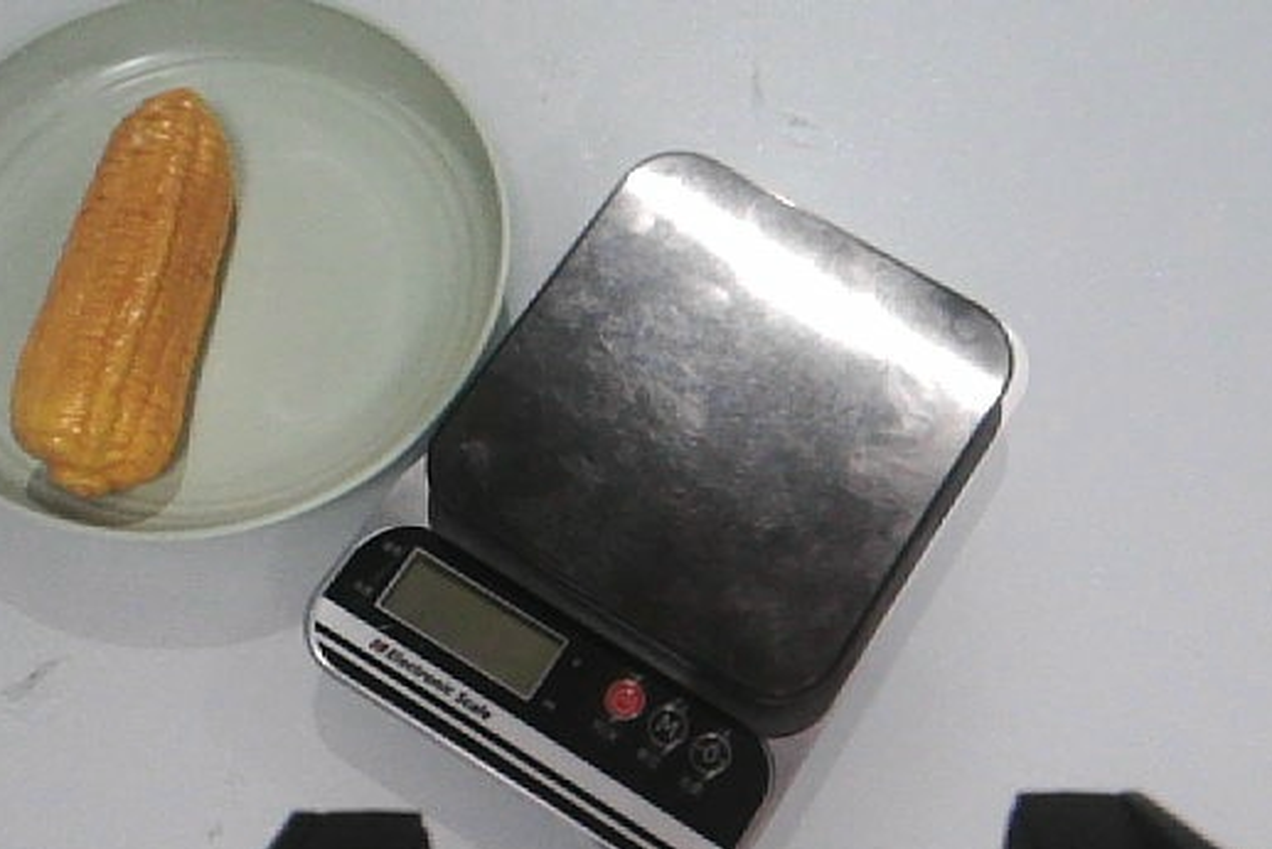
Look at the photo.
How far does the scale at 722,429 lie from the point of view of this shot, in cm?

approx. 35.5 centimetres

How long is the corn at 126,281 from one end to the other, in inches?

approx. 5.2 inches

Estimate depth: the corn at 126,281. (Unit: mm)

approx. 357 millimetres

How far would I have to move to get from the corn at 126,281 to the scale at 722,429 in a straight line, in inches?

approx. 7.1 inches

